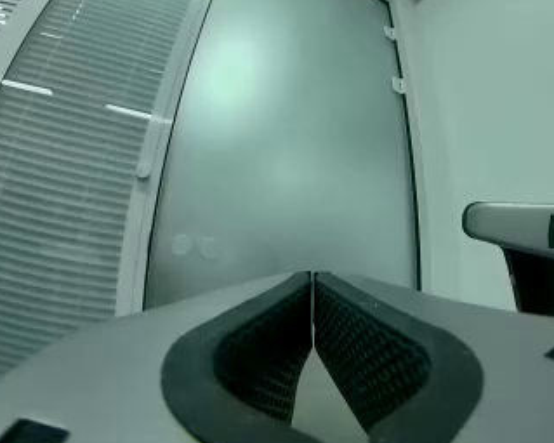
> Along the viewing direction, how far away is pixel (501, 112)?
75.7cm
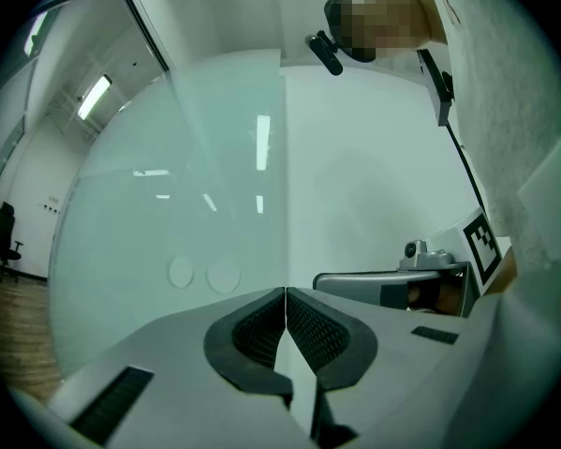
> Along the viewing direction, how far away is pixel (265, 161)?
45.2cm
